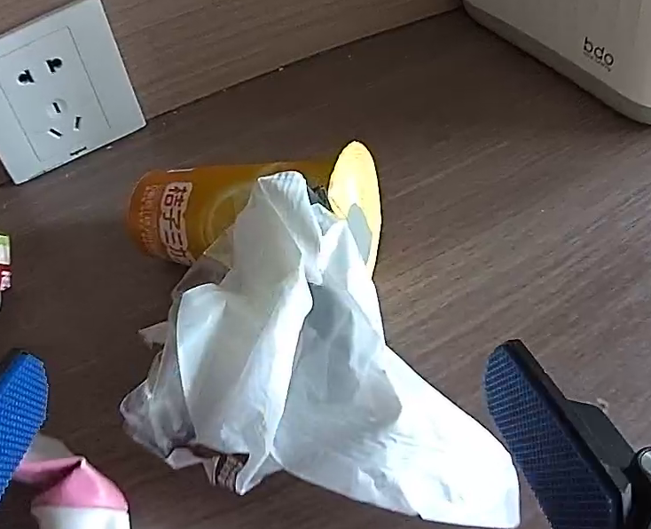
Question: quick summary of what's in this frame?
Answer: A crumpled white tissue or plastic wrapper lies against a tipped-over orange can with a yellow lid on a dark wood-look surface, with a wall socket behind, blue gripper pads at the sides and a pink and white item at the lower left.

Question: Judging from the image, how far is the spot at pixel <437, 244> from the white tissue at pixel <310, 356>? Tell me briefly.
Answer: 9.7 centimetres or so.

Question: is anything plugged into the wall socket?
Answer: No, the socket is empty.

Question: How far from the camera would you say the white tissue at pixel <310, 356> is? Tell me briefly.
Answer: It's 14.0 centimetres away.

